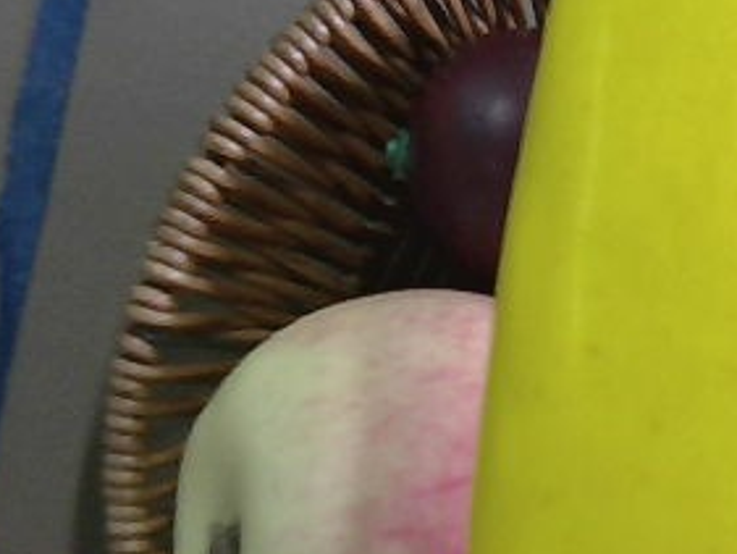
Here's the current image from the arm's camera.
Q: Say the depth of the spot at (x=334, y=156).
A: Roughly 23.7cm.
Q: Nearer to camera: the spot at (x=365, y=439), or the spot at (x=670, y=342)?
A: I'd say the spot at (x=670, y=342).
Q: Check whether the distance from the camera to the spot at (x=150, y=397) exceeds 40cm.
A: no
Q: Give an estimate of the distance between the spot at (x=334, y=156) and the spot at (x=670, y=342).
A: They're about 13.3cm apart.
Q: camera to the spot at (x=659, y=103) distance pls
A: I'd say 11.9cm.
Q: Is the camera more than 10cm away from the spot at (x=434, y=116)?
A: yes
